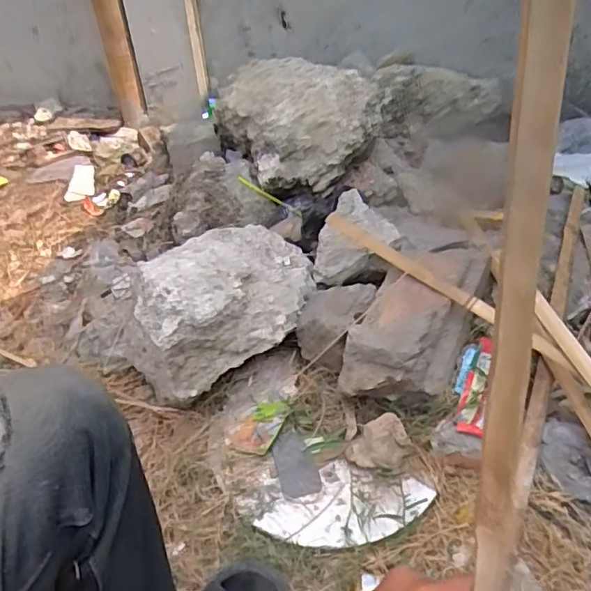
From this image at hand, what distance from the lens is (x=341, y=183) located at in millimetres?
1200

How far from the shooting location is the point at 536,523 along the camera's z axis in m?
0.765

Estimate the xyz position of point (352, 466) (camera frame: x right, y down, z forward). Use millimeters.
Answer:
(87, 263, 848)

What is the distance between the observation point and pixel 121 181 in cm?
141.1

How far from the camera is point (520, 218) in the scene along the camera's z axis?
21.6cm

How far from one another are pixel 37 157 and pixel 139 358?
2.835 ft

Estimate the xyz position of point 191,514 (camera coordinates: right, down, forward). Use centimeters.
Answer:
(-15.3, 32.2, 81.3)

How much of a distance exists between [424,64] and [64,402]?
1326 mm

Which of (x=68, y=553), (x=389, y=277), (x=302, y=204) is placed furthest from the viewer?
(x=302, y=204)

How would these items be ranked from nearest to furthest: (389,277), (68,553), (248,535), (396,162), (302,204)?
(68,553) → (248,535) → (389,277) → (302,204) → (396,162)

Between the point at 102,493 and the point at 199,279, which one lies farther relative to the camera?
the point at 199,279

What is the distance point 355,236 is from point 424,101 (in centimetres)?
60.9

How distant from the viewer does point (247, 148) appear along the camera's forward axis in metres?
1.281

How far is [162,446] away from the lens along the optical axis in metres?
0.907

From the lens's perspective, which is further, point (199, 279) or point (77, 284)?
point (77, 284)

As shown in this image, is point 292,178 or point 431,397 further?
point 292,178

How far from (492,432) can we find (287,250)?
2.565 feet

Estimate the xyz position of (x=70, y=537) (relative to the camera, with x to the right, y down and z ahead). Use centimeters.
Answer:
(-15.4, 16.6, 37.8)

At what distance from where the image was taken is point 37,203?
1.376m

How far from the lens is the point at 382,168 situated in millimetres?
1306

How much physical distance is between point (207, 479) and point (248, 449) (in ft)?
0.252

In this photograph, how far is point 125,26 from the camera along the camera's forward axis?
1.373m

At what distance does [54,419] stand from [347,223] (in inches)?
29.87
